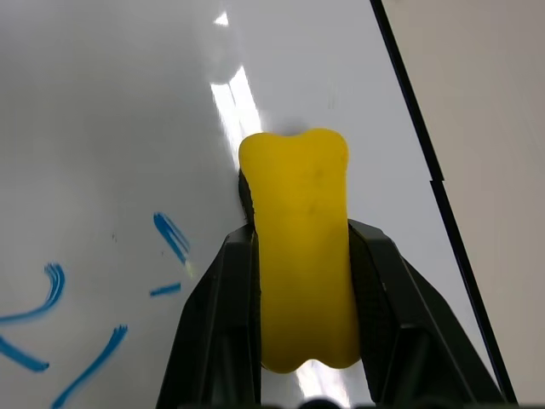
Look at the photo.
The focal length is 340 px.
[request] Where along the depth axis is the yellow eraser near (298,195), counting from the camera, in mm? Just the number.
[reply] 89
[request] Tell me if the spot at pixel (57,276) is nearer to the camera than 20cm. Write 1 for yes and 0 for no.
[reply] 1
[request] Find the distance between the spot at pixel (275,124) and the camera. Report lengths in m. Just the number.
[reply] 0.114
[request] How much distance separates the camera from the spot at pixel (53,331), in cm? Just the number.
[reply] 10.1
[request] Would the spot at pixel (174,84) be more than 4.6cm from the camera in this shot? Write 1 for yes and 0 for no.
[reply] 1
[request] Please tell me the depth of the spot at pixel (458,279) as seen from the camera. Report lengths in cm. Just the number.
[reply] 11.4
